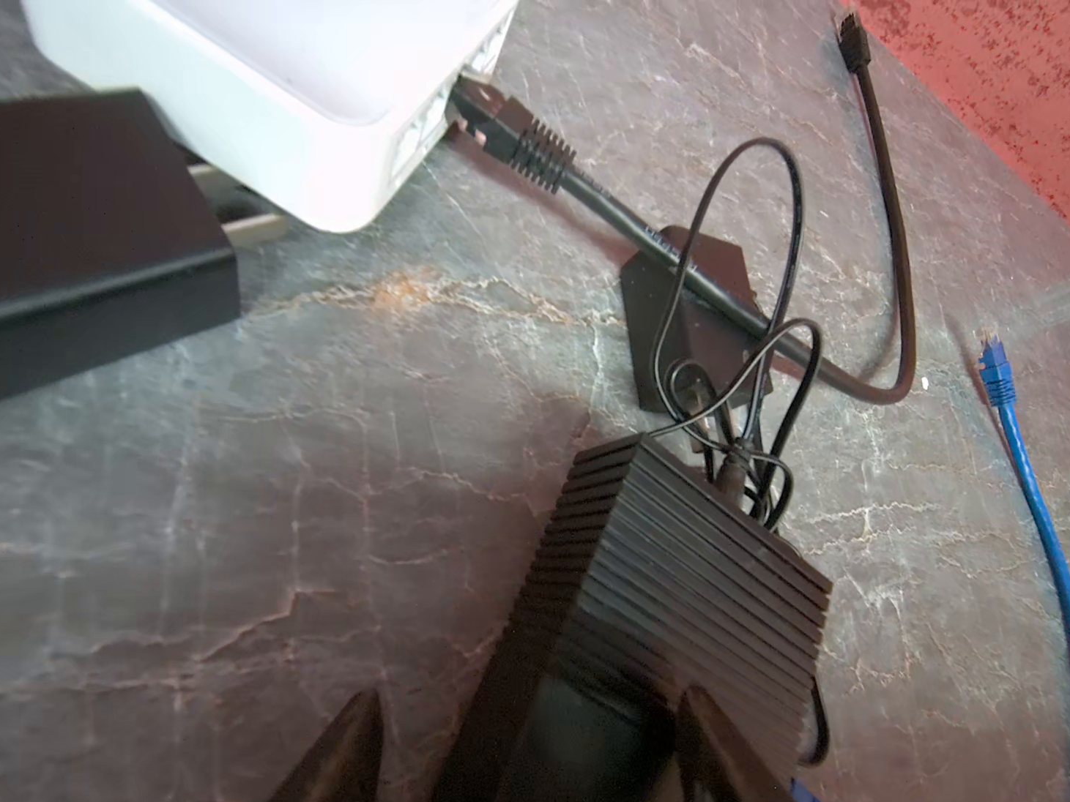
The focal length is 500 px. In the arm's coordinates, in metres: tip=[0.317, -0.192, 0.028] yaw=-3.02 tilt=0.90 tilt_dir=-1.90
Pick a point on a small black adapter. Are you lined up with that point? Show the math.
Small black adapter: at (34, 251)
Going straight down, the gripper lands at: (525, 721)
Gap right in the image ≈ -0.085 m
Gap up in the image ≈ 0.069 m
Image right, in the arm's axes = (cos(yaw), sin(yaw)) = (cos(-3.02), sin(-3.02)) = (-0.993, -0.121)
Image up, in the arm's axes = (-sin(yaw), cos(yaw)) = (0.121, -0.993)
Move = gap right × image right + gap up × image up = -0.085 × (-0.993, -0.121) + 0.069 × (0.121, -0.993) = (0.093, -0.058) m
Goal = tip + move = (0.317, -0.192) + (0.093, -0.058) = (0.410, -0.250) m
Distance to move = √(0.093² + (-0.058)²) = 0.110 m
Lined up (within 0.02 m)? 0.110 ≥ 0.02, so no
